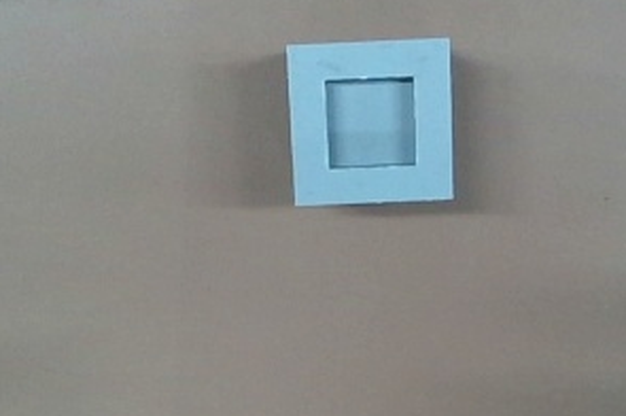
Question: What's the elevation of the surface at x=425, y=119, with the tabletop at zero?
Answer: 7.7 cm

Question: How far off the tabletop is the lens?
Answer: 53.7 cm

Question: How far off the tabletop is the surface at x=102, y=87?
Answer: 0.0 cm

